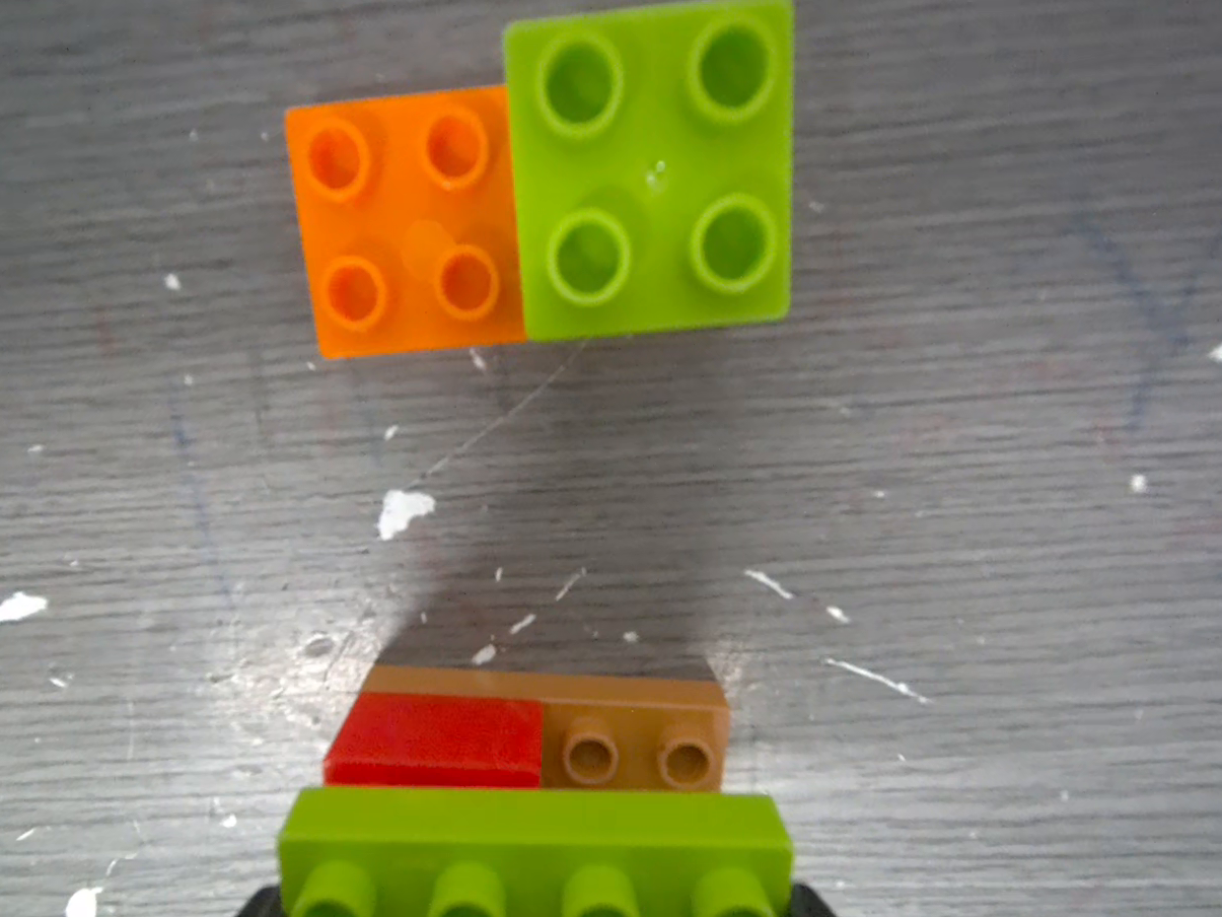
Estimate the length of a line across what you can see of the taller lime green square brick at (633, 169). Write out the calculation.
True span ≈ 2.9 cm
Edges: (514, 179), (791, 156)
Span in pixels = sqrt((791 - 514)^2 + (179 - 156)^2) = 278 px
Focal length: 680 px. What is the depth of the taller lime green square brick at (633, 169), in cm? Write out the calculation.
Distance = focal length * true span / span in pixels = 680 * 2.9 / 278 = 7.1 cm
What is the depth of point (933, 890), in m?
0.131
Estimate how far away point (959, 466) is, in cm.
11.0
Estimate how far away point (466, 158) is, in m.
0.091
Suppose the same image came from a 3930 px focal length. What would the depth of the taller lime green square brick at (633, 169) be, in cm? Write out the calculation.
Distance = focal length * true span / span in pixels = 3930 * 2.9 / 278 = 41.0 cm
